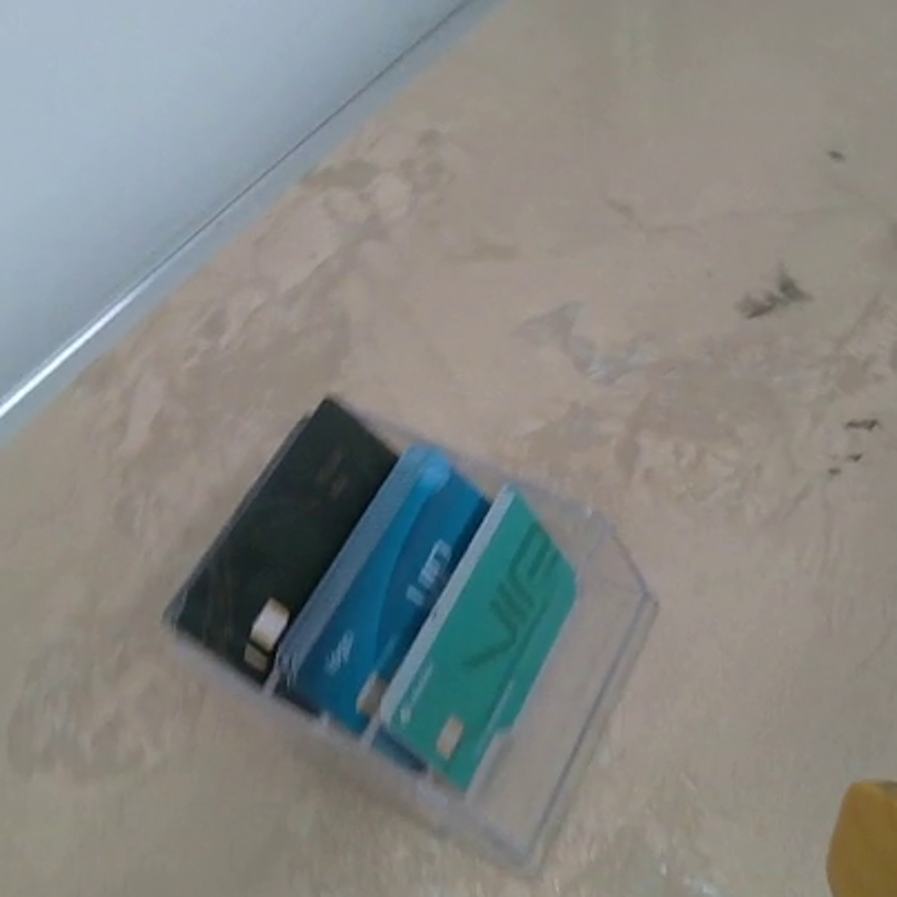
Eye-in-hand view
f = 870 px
Q1. Robot, how far are your fingertips from the thin credit card near column 455, row 695 in mm? No need to be exact. Reply in plain English.
A1. Around 171 mm, I'd say.

Q2. How far across, left or right, is the blue credit card near column 346, row 644 from the jaws in mm? No need to be exact. Reply in plain English.
A2. 14 mm left, roughly.

Q3. What forward distance along the gripper's pointing direction separates the fingertips from the blue credit card near column 346, row 644 in mm? No need to be exact. Reply in plain English.
A3. The blue credit card near column 346, row 644 is 148 mm ahead.

